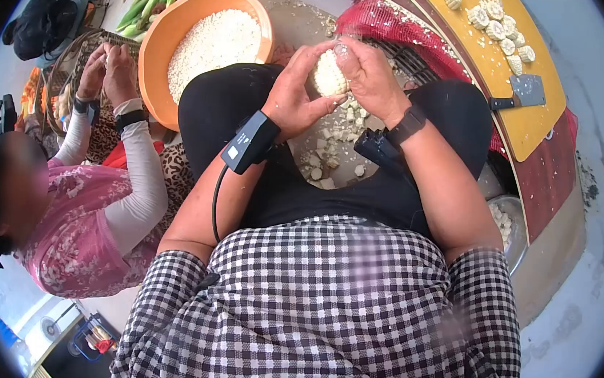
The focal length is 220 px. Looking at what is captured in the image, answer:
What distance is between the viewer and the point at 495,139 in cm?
42.7

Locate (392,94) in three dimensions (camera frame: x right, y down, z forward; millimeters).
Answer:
(103, -107, 221)

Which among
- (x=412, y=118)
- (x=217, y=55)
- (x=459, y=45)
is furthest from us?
(x=217, y=55)

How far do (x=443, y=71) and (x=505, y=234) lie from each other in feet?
2.848

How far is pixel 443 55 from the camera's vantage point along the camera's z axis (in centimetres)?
38.3

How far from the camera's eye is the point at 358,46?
0.213 metres

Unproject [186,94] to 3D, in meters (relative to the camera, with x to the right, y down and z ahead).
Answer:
(-0.179, -0.144, 0.288)

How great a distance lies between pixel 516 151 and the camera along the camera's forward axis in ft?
1.310

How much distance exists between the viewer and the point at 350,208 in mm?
327

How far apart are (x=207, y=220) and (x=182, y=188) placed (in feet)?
0.592

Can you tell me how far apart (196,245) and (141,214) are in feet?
0.486

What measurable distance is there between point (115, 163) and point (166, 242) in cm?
42.3

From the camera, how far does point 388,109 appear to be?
0.232m

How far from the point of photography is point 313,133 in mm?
752

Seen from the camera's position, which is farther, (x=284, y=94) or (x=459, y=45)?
(x=459, y=45)

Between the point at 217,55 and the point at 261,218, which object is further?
the point at 217,55

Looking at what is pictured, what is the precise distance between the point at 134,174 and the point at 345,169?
632 mm

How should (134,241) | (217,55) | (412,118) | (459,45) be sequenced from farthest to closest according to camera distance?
1. (217,55)
2. (459,45)
3. (134,241)
4. (412,118)

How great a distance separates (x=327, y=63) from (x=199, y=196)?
23.5cm

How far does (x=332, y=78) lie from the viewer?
9.45 inches

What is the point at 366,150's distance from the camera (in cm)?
27.4

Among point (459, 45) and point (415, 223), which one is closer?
point (415, 223)

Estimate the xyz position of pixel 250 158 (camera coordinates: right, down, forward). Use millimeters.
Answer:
(-56, -33, 236)
